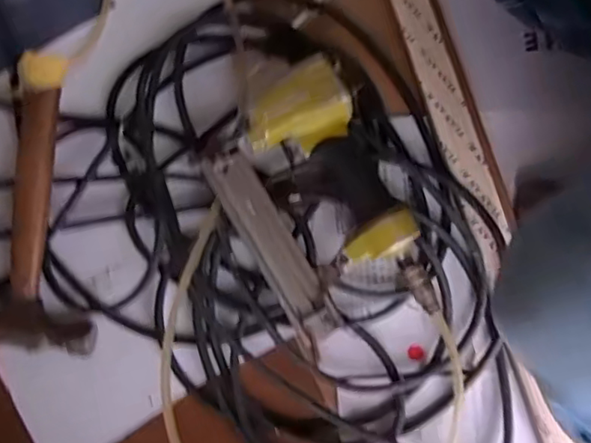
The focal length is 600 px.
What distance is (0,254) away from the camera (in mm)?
611

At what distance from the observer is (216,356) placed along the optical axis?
605 millimetres

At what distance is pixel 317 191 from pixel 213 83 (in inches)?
6.50

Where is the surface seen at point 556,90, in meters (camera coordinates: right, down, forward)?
(0.280, -0.141, 0.665)

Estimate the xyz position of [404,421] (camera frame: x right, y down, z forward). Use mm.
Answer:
(106, 195, 592)

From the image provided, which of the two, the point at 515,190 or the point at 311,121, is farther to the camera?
the point at 515,190

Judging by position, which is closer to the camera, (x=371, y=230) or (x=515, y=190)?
(x=371, y=230)

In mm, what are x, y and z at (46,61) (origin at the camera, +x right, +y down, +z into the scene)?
(-241, -155, 571)

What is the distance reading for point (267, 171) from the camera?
61.5 centimetres

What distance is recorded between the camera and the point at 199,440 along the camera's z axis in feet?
1.950

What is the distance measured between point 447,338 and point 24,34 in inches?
25.56

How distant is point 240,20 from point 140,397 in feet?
1.354

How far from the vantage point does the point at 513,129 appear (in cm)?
65.5

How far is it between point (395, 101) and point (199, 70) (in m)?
0.212

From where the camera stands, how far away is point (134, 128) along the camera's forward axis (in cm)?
63.1

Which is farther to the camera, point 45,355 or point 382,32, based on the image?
point 382,32

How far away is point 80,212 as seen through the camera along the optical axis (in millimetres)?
605

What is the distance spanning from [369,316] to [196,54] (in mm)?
333

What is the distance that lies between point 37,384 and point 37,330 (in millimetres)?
60

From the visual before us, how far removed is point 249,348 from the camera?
1.975 feet

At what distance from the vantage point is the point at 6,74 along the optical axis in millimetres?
649
